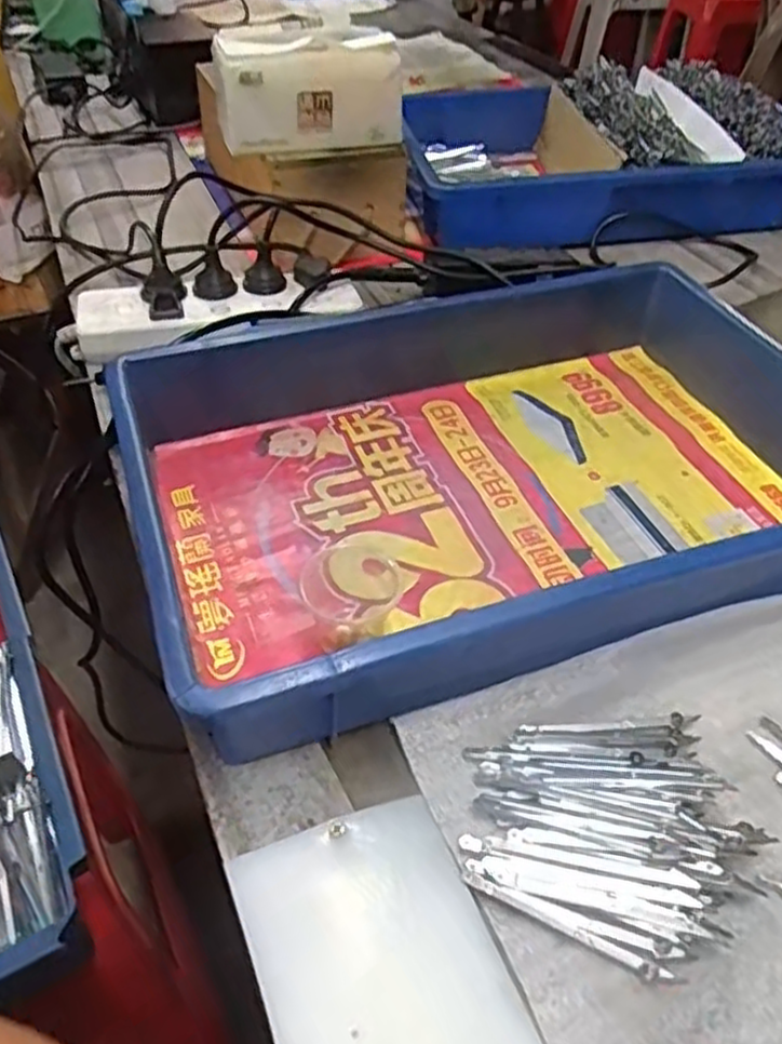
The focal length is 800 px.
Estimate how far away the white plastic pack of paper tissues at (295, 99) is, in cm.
70.3
